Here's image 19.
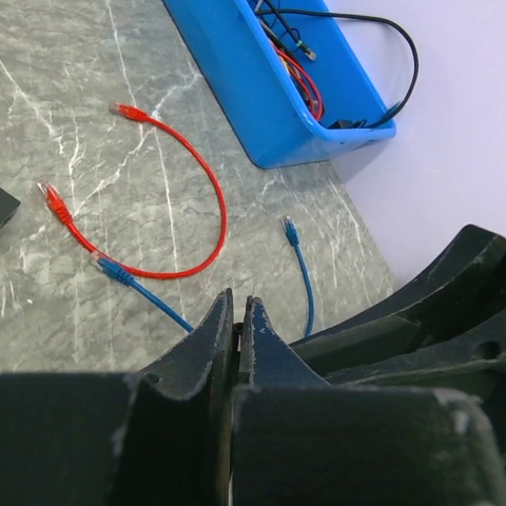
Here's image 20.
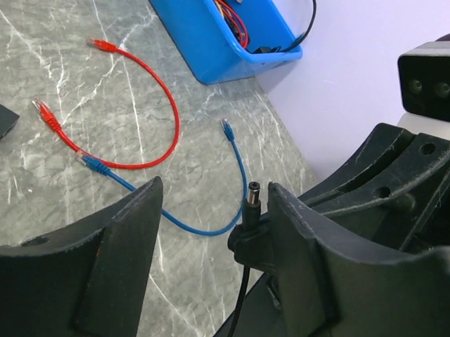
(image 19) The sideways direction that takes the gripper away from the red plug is right.
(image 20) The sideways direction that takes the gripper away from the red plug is right.
